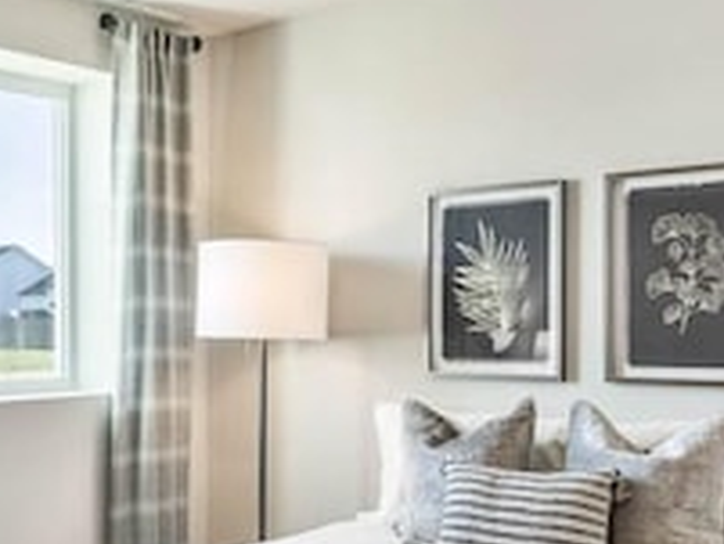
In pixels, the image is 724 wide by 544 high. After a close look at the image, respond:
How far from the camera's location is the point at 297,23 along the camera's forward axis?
4.54 metres

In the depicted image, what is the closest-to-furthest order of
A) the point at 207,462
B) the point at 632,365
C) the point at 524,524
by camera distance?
the point at 524,524 → the point at 632,365 → the point at 207,462

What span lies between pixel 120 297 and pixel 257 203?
72 cm

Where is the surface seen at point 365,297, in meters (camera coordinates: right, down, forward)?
(0.00, 0.10, 4.30)

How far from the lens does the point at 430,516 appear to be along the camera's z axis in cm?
326

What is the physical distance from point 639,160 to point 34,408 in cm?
213

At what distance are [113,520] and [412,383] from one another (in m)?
1.20

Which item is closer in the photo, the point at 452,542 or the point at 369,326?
the point at 452,542

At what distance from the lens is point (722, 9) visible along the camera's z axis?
3.68 metres

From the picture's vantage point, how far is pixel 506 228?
157 inches

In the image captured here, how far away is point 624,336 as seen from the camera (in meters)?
3.76

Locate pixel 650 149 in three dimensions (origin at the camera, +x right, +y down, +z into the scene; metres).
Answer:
(0.84, -0.36, 3.76)

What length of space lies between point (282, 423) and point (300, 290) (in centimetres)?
64

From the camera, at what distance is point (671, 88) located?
12.3ft

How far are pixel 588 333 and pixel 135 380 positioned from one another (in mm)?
1605

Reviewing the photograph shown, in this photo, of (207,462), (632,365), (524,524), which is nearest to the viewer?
(524,524)

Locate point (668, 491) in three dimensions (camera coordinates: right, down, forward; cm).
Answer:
(76, 57, 307)

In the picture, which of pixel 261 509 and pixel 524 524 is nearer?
pixel 524 524

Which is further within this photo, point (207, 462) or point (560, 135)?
point (207, 462)

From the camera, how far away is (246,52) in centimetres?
466

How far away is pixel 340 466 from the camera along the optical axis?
4.31m

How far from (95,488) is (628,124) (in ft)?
7.18

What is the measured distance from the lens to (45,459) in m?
3.92
